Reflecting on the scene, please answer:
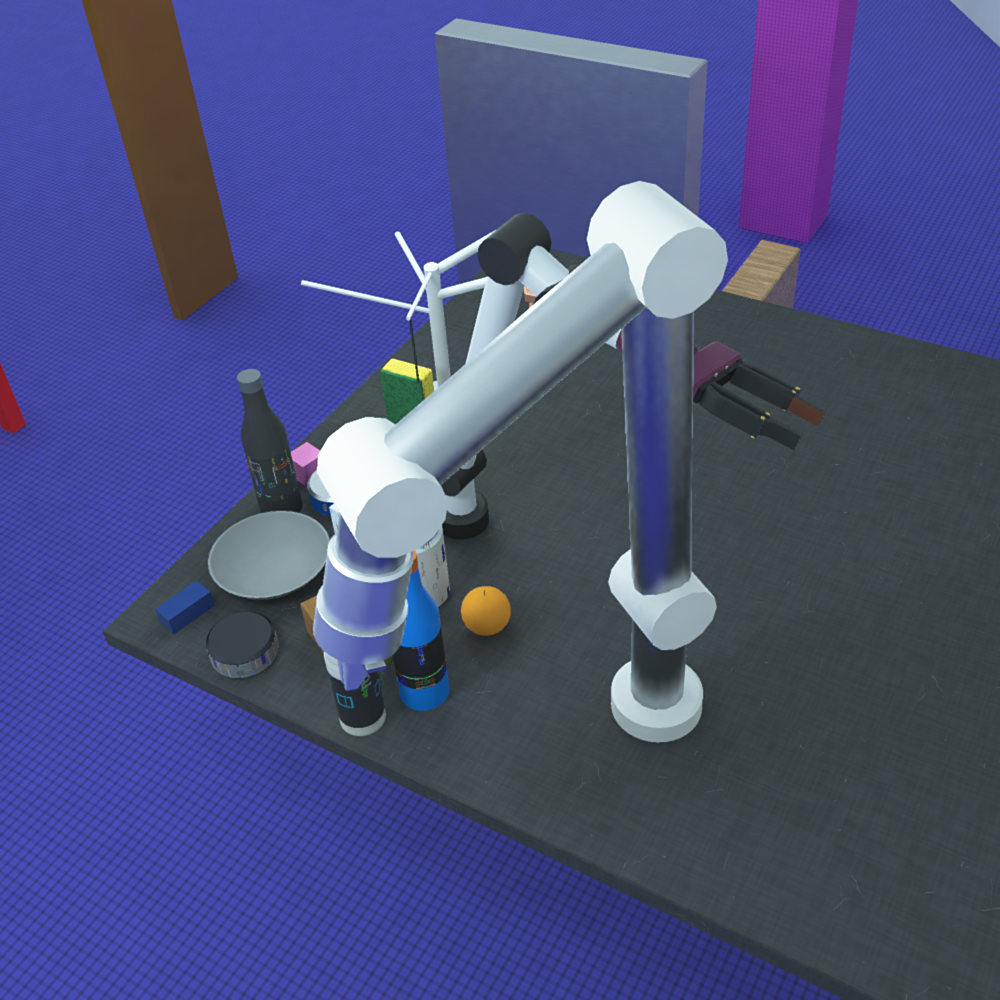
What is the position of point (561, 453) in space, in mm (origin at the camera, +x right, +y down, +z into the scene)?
(90, -68, 1736)

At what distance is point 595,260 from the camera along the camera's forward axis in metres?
0.949

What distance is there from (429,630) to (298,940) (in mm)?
877

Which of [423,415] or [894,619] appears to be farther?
[894,619]

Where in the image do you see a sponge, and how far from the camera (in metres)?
(404, 388), 1.642 metres

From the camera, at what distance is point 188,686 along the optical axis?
2343mm

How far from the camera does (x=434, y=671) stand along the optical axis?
53.90 inches

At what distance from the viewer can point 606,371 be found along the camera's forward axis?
187.6 cm

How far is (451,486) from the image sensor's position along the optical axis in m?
1.551

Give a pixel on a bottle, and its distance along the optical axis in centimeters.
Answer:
(421, 650), 133.6 centimeters

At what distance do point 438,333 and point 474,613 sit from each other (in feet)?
1.531

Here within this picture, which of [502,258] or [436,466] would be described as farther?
[502,258]

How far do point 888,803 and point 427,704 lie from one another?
0.524 metres

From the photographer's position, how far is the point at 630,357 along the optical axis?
40.27 inches

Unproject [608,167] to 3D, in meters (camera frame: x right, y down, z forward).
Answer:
(0.256, -0.783, 2.805)

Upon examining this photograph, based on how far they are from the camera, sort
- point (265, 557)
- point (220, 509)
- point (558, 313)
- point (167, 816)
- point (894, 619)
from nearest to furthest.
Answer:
point (558, 313)
point (894, 619)
point (265, 557)
point (167, 816)
point (220, 509)

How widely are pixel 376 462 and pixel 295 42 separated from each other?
4.265 metres

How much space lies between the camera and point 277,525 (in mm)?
1627

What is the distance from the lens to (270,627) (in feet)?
4.829
